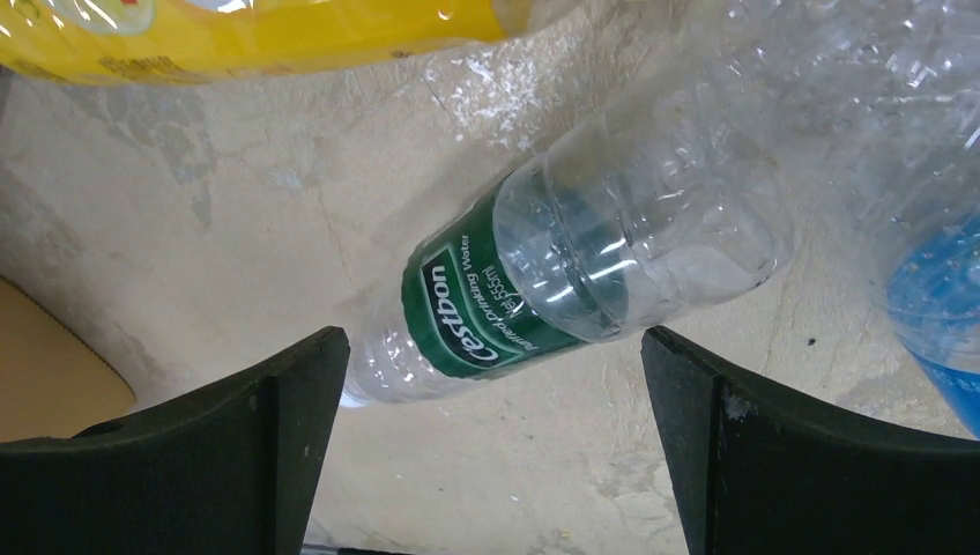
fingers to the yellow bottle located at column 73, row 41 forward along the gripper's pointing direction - 6 centimetres
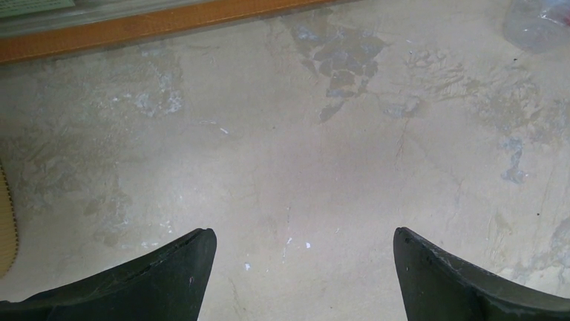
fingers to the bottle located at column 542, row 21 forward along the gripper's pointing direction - 32 centimetres
